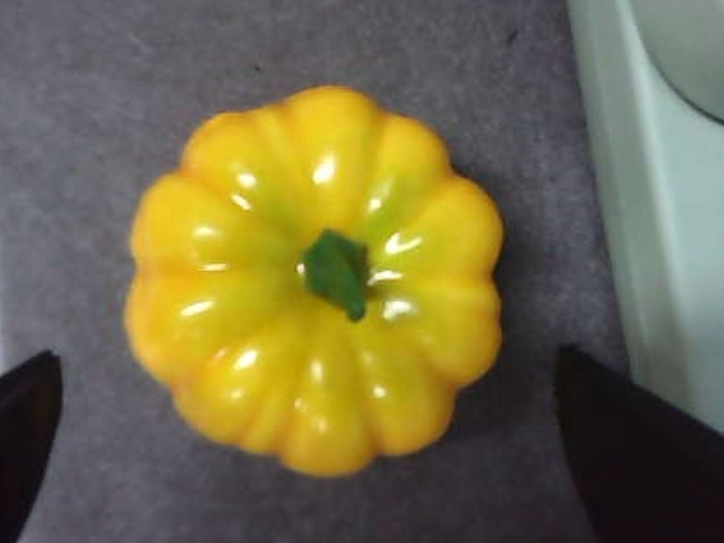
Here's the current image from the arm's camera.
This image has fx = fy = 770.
Q1. The pumpkin at (316, 278): how far in front of the fingers, along the direction the hand points in inches? Leave out the unit.
A1. 1.0

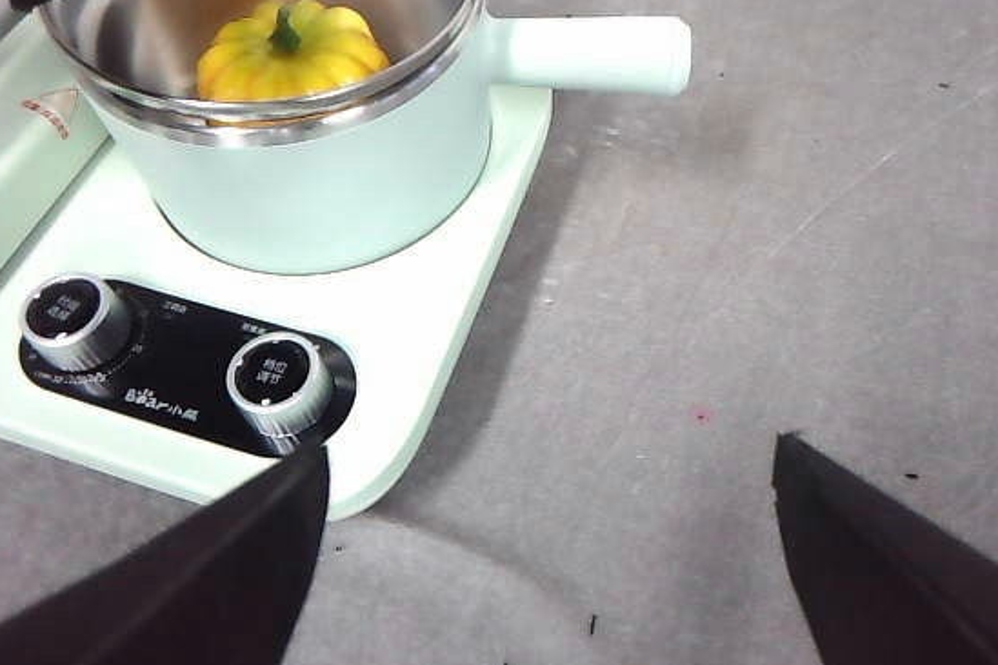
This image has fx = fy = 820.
Q2. The pumpkin at (293, 48): how far in front of the fingers, along the direction the hand points in inches? Leave out the unit.
A2. 9.6

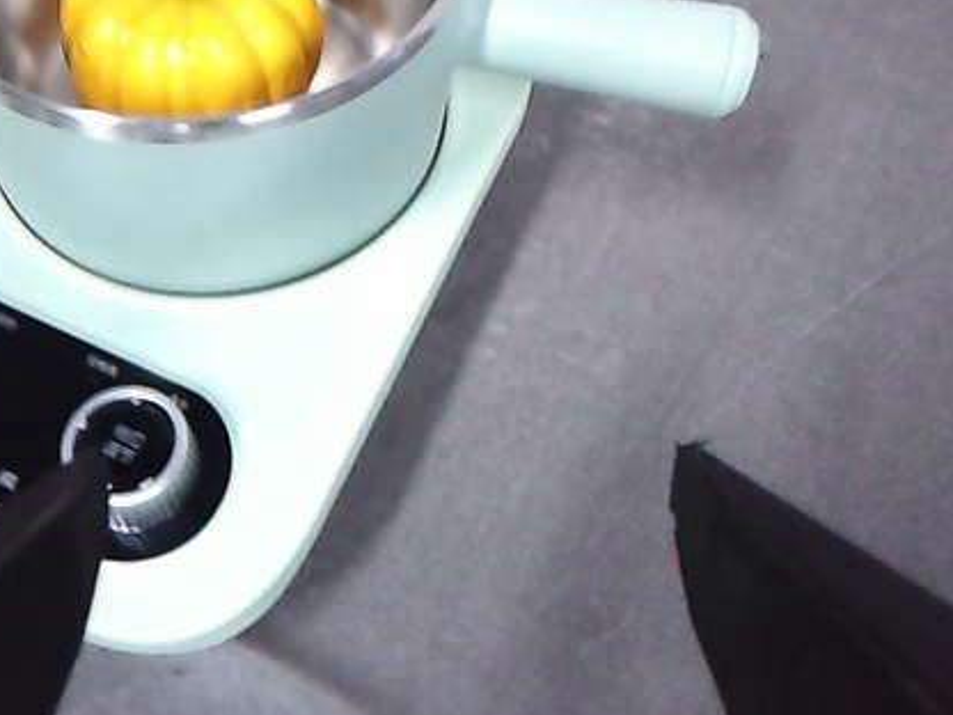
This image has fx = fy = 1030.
Q3. The small steamer at (221, 179): how far in front of the fingers, along the direction the hand points in inches? Leave out the unit.
A3. 5.7

